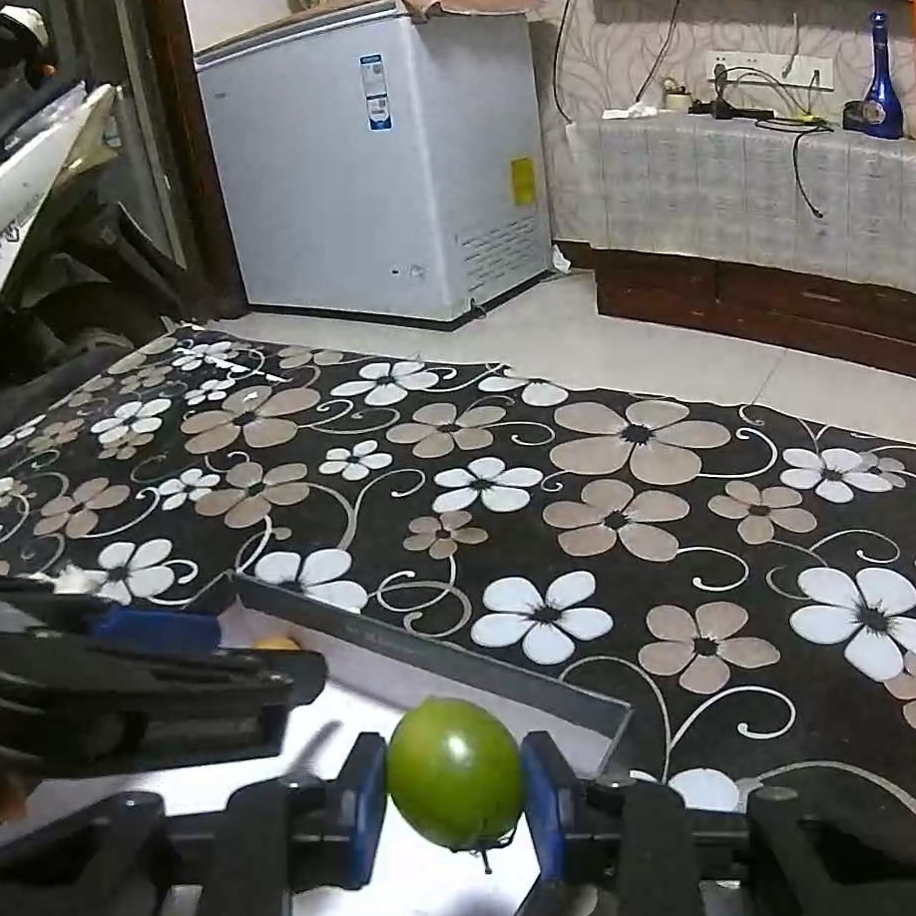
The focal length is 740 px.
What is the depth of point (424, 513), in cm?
38.4
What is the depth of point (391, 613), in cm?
32.8
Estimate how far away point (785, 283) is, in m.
1.45
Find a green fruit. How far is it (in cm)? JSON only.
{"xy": [456, 785], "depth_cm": 12.7}
